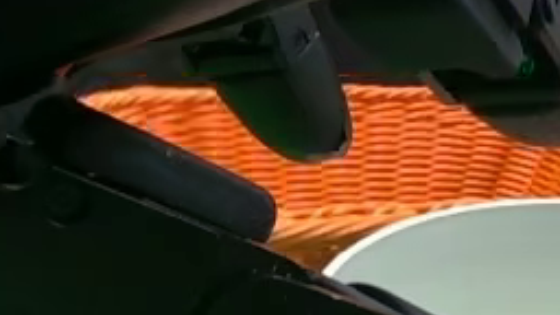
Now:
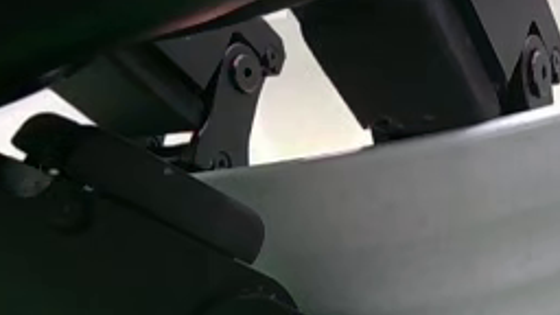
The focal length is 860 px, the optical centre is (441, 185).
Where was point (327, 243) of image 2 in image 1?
out of view
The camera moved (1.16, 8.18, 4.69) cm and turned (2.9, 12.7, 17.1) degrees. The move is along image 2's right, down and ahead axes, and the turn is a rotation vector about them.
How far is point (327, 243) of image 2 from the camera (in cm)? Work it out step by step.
Match in image 1: out of view, so can't triangulate
Depth by eye ~ 13.5 cm
